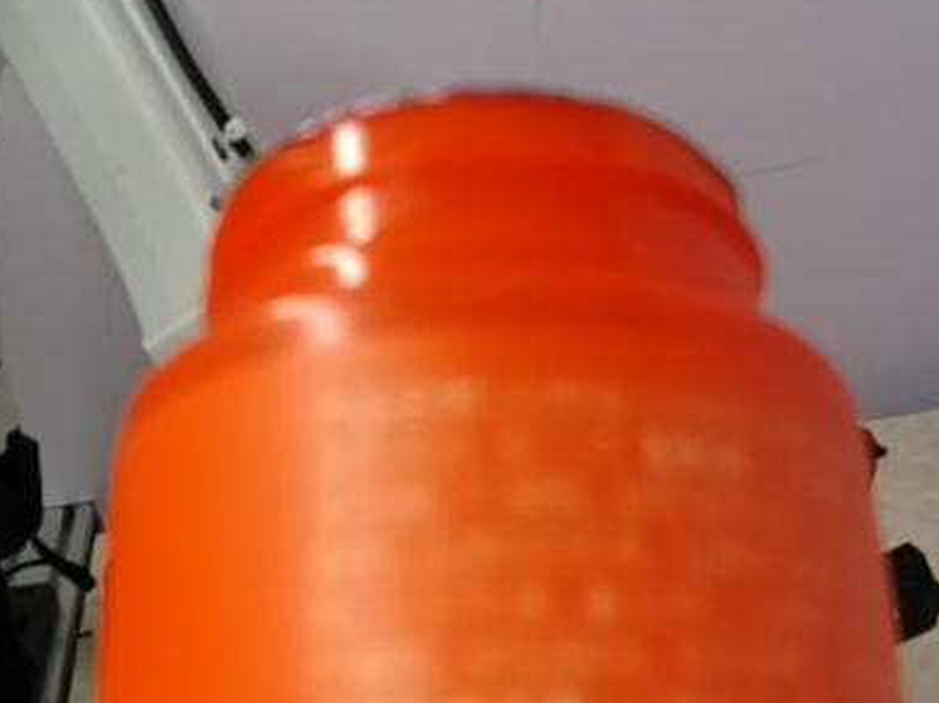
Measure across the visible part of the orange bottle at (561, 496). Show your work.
Real size ≈ 4.5 cm
Opposite edges: (115, 496), (867, 496)
Size in the image = 867 − 115 = 752 px
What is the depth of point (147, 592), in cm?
6.6
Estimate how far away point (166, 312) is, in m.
0.387
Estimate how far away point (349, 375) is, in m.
0.064
